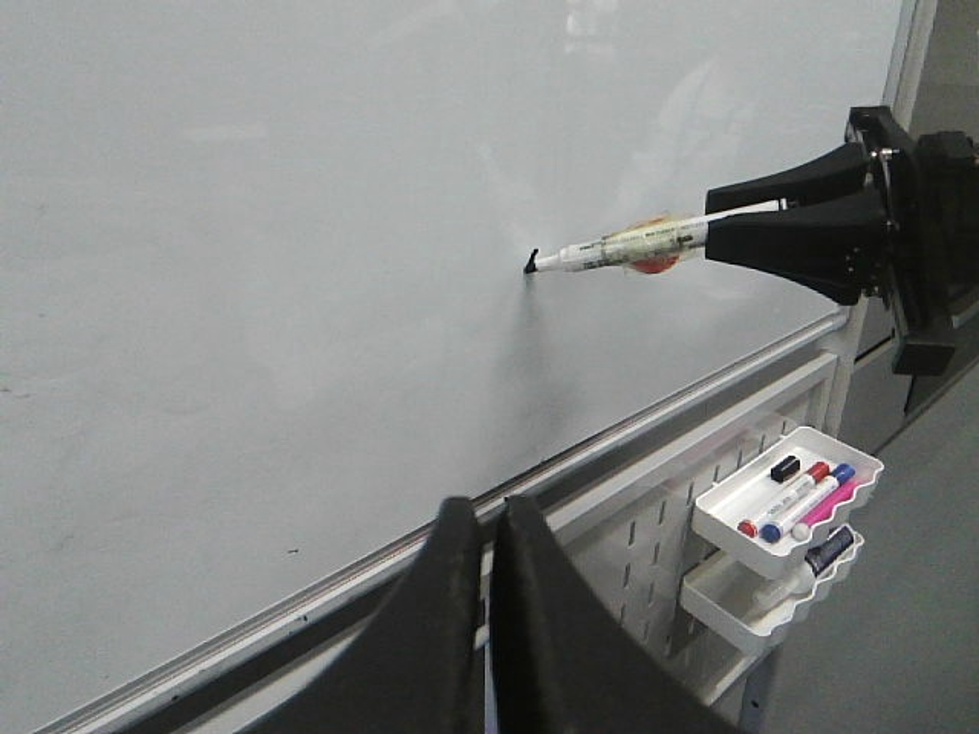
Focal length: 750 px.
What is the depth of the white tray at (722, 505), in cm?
67.9
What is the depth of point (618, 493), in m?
0.533
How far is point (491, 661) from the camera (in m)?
0.106
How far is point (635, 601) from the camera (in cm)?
62.8
